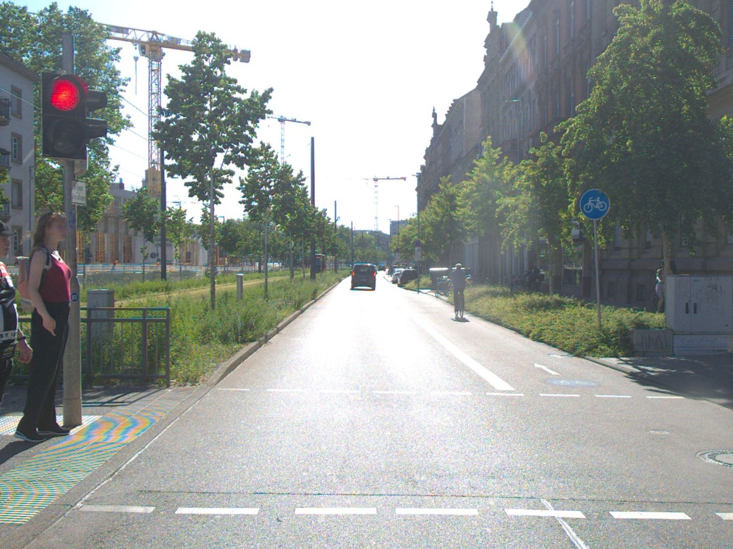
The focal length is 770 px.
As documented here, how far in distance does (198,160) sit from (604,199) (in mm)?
8435

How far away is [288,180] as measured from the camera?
26.5 m

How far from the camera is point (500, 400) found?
9.11 meters

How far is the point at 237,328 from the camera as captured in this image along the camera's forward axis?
48.8 ft

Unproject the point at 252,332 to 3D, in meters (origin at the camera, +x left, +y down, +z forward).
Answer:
(2.22, 1.07, 15.02)

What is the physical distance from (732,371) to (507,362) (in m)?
3.51

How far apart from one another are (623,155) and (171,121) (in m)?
9.54

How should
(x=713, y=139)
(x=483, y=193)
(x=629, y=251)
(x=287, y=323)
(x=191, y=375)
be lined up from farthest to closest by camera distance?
(x=483, y=193), (x=629, y=251), (x=287, y=323), (x=713, y=139), (x=191, y=375)

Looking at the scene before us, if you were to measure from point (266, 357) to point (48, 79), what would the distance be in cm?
699

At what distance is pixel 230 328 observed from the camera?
14.2 meters

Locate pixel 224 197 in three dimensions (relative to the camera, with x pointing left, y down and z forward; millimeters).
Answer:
(3183, -1652, 17158)

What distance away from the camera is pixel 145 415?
781cm

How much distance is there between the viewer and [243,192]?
26854mm

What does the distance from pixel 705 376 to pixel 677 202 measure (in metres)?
4.57

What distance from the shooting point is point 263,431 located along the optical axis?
293 inches

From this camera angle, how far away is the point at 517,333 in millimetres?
19682

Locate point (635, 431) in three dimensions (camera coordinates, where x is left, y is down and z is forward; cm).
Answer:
(-262, 146, 744)

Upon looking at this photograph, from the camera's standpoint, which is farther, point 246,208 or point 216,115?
point 246,208

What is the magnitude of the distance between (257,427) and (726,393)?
246 inches

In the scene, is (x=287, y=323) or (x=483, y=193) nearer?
(x=287, y=323)

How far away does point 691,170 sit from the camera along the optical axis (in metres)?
15.7

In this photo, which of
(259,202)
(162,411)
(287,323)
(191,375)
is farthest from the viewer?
(259,202)
